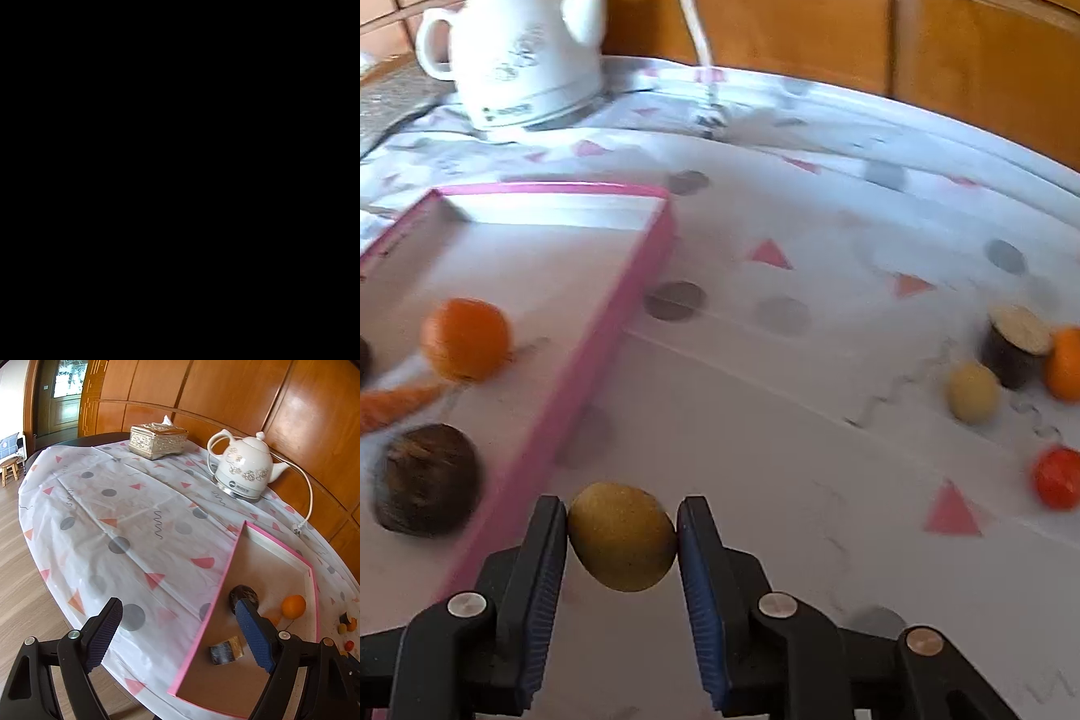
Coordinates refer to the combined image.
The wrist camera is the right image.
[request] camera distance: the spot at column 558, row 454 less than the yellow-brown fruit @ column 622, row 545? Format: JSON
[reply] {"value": false}
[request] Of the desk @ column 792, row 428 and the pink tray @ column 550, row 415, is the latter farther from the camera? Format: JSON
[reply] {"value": false}
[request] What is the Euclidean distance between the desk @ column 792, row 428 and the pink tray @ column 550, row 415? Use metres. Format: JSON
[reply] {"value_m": 0.098}
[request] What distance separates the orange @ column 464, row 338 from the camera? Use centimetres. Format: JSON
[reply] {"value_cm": 19.1}
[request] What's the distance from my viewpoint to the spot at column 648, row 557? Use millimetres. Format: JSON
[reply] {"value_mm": 107}
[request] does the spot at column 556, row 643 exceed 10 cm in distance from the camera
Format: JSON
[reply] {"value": true}
